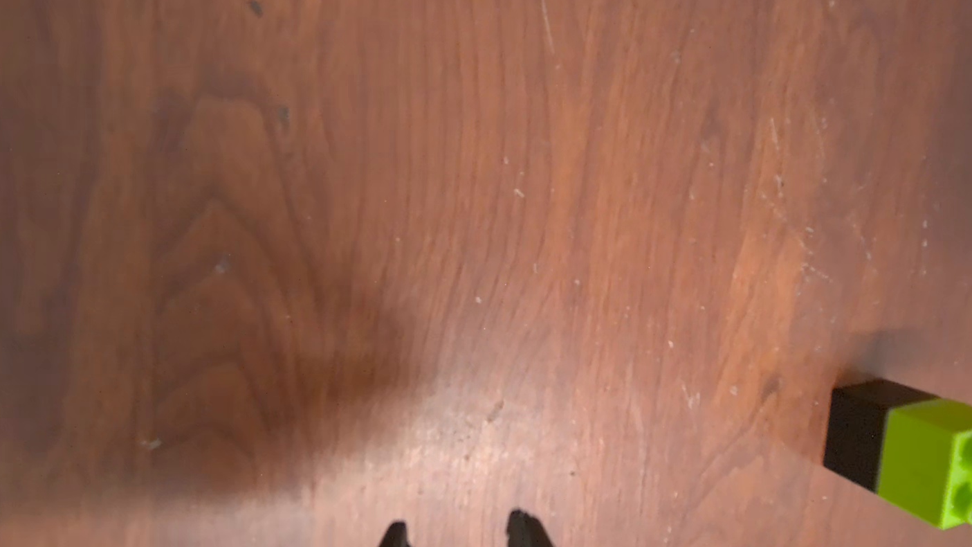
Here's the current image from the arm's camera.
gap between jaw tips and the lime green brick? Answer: 165 millimeters
